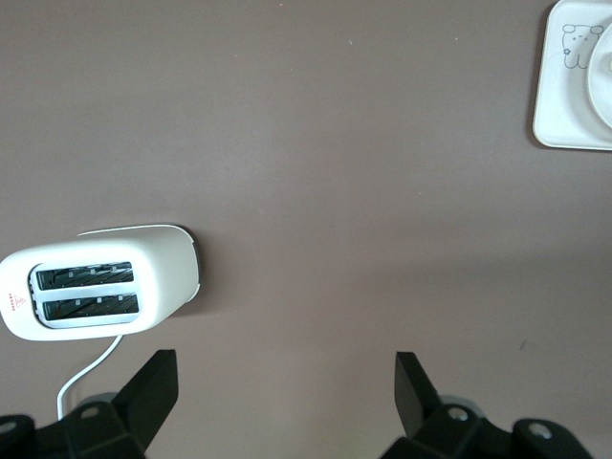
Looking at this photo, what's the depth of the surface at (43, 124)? 23.8 inches.
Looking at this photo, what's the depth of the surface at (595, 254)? 23.7 inches.
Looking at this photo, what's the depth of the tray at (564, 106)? 22.6 inches.
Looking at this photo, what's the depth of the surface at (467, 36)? 22.4 inches.
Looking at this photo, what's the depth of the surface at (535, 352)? 24.6 inches.
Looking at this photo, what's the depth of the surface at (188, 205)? 24.2 inches.
